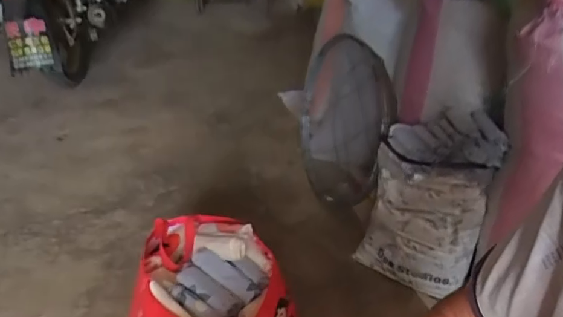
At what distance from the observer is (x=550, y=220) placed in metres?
0.299

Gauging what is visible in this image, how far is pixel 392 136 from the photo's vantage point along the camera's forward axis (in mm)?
1047

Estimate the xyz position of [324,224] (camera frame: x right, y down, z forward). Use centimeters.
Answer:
(12.8, 19.5, 136.3)

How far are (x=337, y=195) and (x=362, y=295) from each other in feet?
1.145

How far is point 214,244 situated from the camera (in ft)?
3.032

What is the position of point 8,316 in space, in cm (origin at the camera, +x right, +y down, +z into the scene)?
(-64.1, 37.1, 107.7)

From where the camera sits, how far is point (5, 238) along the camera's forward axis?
4.527ft

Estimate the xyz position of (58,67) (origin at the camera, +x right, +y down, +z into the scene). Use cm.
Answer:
(-113.8, -46.5, 234.3)

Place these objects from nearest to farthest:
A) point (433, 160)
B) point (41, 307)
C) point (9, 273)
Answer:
point (433, 160)
point (41, 307)
point (9, 273)

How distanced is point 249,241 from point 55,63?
72.55 inches

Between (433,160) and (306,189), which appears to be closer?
(433,160)

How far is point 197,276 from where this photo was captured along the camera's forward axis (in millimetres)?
860

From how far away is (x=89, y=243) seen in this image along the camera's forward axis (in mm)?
1325

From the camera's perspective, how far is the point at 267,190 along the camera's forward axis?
150.6 centimetres

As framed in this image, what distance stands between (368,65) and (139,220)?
0.845 metres

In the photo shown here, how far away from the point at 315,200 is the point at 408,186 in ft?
1.664

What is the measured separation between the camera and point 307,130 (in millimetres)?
1613

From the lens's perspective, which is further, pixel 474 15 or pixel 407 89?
pixel 407 89

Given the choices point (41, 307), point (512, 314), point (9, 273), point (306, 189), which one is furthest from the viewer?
point (306, 189)

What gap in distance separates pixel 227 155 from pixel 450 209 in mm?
885

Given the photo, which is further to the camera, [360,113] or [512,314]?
[360,113]

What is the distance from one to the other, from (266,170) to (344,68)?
1.393 ft

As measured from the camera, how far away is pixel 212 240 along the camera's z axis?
93.4 centimetres
